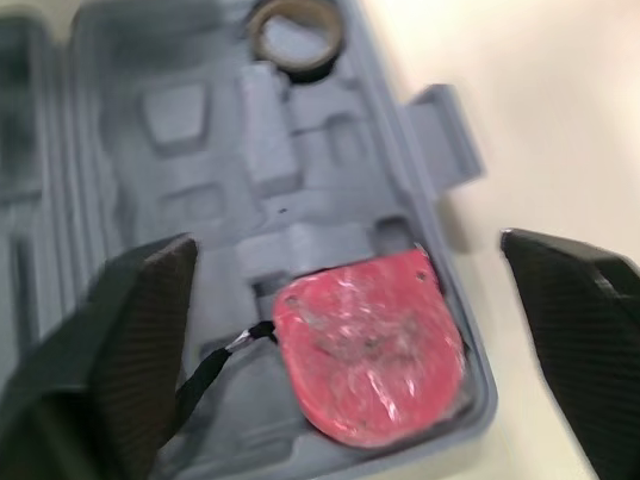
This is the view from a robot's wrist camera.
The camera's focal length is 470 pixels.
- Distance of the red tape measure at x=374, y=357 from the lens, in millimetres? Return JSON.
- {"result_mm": 150}
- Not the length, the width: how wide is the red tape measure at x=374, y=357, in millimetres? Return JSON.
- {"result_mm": 57}
